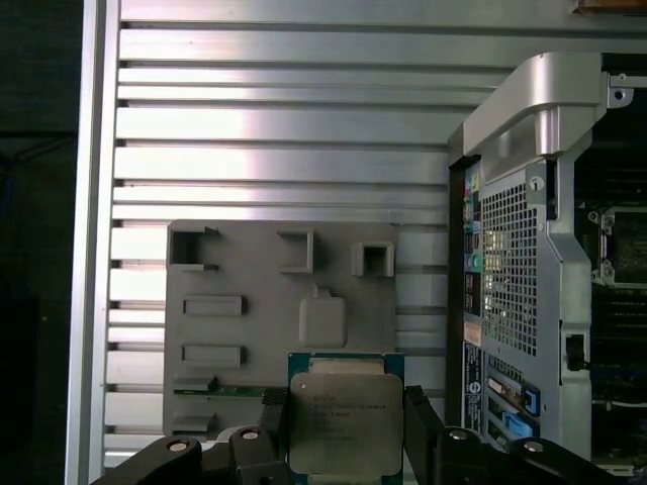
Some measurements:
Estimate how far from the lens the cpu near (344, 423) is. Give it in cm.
14.9 centimeters
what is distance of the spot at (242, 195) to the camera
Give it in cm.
39.3 centimeters
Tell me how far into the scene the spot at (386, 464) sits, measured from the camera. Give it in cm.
14.9 centimeters
